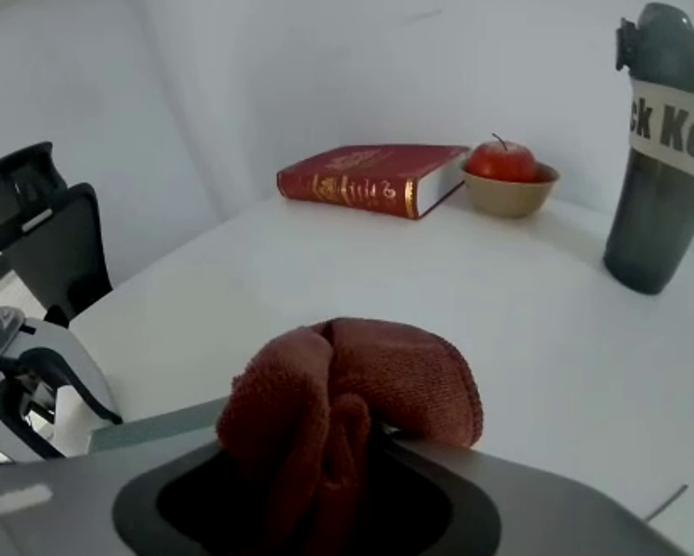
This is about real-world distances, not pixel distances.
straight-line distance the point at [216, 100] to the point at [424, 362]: 99.2 cm.
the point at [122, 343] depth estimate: 20.8 cm.
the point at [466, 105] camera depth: 33.3 cm.
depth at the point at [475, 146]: 36.0 cm.
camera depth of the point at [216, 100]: 70.5 cm.
